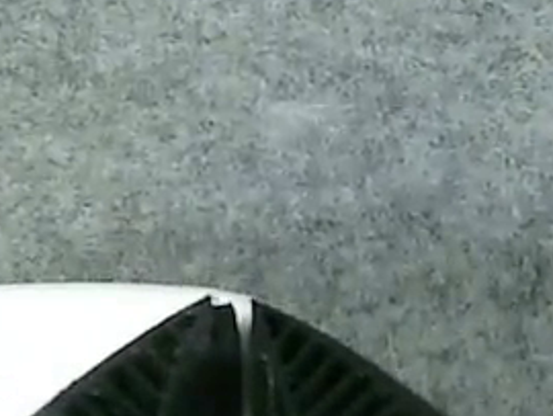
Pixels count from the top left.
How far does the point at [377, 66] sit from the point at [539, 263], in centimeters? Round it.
It's about 5 cm.
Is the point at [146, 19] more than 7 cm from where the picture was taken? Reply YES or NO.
YES
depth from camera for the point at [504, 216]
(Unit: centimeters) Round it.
I'd say 16 cm.
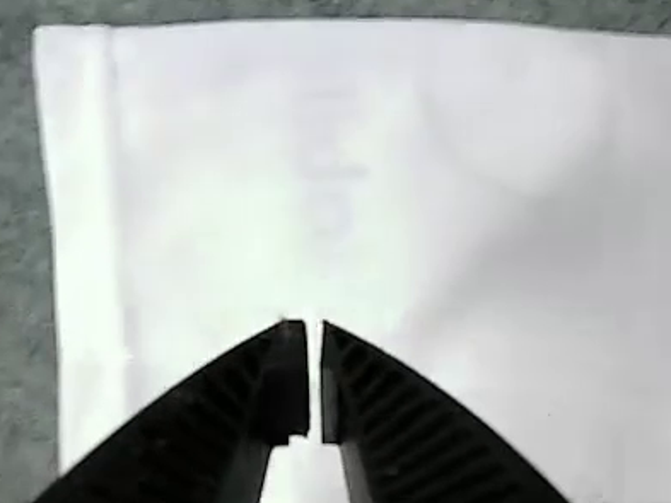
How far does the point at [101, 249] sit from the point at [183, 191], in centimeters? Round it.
It's about 3 cm.
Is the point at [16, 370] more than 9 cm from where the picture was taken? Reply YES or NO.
YES
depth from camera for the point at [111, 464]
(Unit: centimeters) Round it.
I'd say 10 cm.
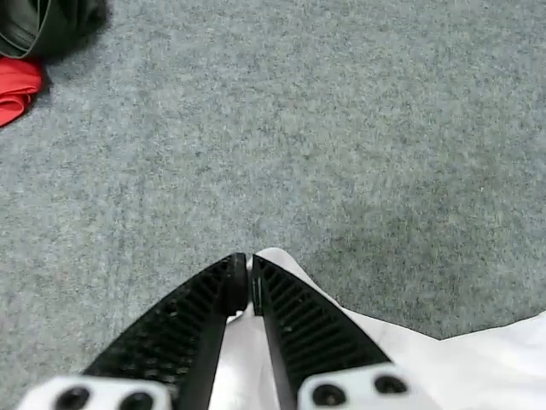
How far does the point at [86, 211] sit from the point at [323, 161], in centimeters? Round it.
It's about 17 cm.
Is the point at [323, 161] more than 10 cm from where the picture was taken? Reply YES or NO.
YES
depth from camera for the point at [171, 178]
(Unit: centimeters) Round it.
I'd say 28 cm.
